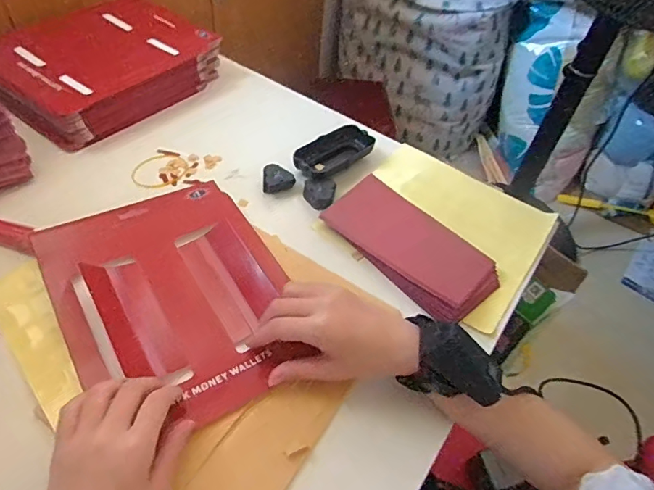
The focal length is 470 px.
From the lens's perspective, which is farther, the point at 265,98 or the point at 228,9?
the point at 228,9

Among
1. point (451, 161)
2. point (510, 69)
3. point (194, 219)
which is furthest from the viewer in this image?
point (451, 161)

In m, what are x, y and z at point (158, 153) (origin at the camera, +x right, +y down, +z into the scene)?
(-0.210, -0.114, 0.582)

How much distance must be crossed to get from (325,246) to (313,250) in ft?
0.044

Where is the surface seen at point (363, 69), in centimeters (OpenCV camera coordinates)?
(11.0, -52.7, 140.3)

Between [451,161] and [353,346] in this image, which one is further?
[451,161]

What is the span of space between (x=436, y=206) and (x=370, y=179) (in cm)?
8.4

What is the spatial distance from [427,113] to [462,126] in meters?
0.119

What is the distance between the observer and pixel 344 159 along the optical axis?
0.591 metres

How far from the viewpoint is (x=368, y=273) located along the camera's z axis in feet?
1.625

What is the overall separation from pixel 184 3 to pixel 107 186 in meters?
0.536

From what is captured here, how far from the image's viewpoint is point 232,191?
0.552 metres

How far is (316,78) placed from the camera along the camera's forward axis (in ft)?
4.689

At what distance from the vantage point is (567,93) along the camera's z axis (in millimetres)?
1031

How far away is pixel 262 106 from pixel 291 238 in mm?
243

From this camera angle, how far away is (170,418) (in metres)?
0.359

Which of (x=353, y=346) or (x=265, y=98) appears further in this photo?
(x=265, y=98)

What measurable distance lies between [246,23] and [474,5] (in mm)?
610

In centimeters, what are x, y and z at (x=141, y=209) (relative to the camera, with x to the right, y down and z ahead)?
(-20.1, -3.9, 50.9)

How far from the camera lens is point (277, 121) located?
635 mm

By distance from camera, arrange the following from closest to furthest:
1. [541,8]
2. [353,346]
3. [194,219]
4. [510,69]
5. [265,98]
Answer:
[353,346] → [194,219] → [265,98] → [541,8] → [510,69]

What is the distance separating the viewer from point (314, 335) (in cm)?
36.1

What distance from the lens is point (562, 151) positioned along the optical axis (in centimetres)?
136.2
